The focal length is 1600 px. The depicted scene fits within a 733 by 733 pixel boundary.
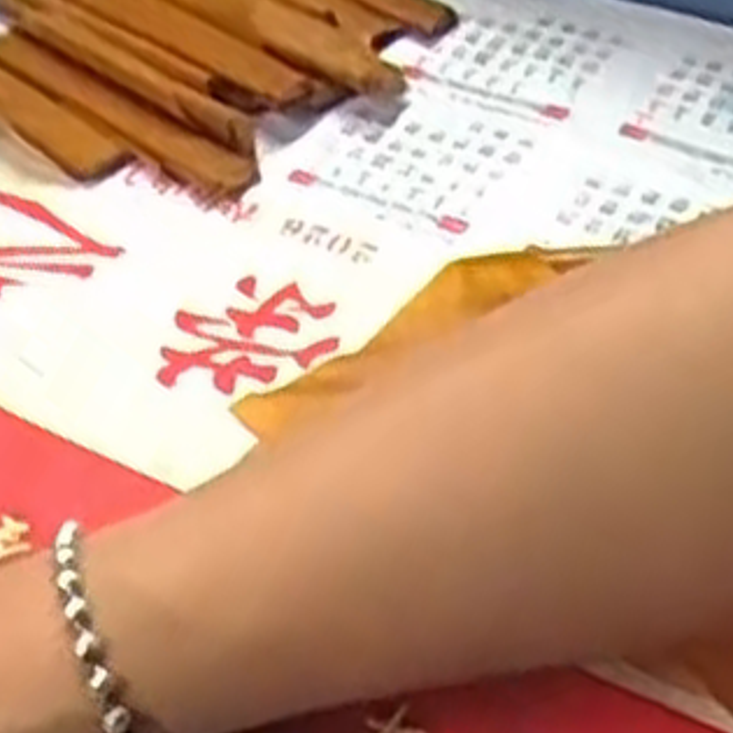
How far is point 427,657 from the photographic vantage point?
313 mm

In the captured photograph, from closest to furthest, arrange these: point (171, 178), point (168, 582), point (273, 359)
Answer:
point (168, 582), point (273, 359), point (171, 178)

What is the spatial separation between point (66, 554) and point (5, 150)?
0.785ft

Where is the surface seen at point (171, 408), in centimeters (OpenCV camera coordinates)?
(-5.2, 1.1, 42.7)

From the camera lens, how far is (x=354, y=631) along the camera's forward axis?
0.304 metres

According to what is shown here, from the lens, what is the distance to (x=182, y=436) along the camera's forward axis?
1.364 feet

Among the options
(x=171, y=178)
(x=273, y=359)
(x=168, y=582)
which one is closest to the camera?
(x=168, y=582)

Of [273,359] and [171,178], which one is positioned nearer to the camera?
[273,359]

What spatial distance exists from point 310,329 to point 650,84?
0.167 meters

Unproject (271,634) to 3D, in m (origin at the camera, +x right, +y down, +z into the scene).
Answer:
(-0.018, 0.049, 0.299)

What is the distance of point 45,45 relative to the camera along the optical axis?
0.545m

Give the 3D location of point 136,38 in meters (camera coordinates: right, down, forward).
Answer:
(-0.079, -0.113, 0.541)

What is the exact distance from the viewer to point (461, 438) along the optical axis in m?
0.299

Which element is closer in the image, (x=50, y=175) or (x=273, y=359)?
(x=273, y=359)

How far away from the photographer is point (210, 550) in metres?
0.296

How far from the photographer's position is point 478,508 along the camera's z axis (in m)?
0.300

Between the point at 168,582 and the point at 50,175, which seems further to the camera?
the point at 50,175

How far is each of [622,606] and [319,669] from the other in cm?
5.9

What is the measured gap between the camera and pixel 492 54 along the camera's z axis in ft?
1.856

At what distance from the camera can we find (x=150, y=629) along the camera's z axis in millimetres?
294

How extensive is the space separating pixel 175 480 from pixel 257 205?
121mm

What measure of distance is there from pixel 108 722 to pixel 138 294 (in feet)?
0.624

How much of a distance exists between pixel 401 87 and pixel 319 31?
0.115ft
